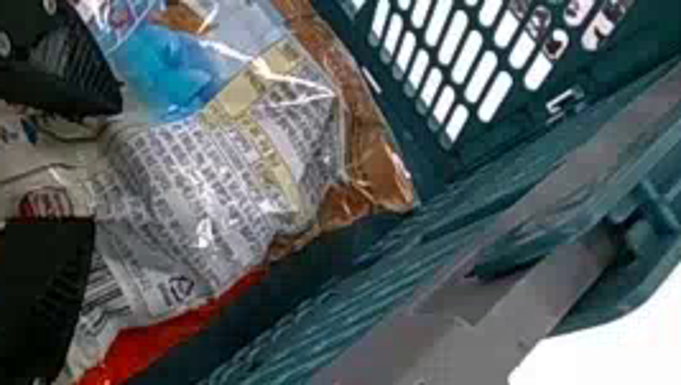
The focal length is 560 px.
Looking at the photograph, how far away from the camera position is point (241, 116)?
21.5cm

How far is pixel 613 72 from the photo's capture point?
246mm

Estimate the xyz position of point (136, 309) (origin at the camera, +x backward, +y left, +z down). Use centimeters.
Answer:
(-20.1, 7.7, 4.4)

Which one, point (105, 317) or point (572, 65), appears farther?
point (572, 65)

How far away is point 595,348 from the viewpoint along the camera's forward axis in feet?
1.000

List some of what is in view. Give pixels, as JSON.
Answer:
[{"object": "green-looking crate", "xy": [549, 192]}]

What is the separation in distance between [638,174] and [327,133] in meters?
0.141

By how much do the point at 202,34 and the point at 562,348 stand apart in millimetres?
237

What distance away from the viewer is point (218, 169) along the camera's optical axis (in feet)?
0.676

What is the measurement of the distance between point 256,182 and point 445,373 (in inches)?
5.42

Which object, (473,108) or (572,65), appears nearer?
(572,65)

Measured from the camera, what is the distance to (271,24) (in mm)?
234

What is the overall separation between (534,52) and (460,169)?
0.240ft

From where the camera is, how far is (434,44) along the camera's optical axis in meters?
0.294

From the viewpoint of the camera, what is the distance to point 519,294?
0.317 feet

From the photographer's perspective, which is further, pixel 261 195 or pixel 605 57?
pixel 605 57

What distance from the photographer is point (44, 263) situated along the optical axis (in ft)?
0.506

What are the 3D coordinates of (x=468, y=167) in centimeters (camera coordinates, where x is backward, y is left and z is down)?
(-30.4, -6.8, -1.4)
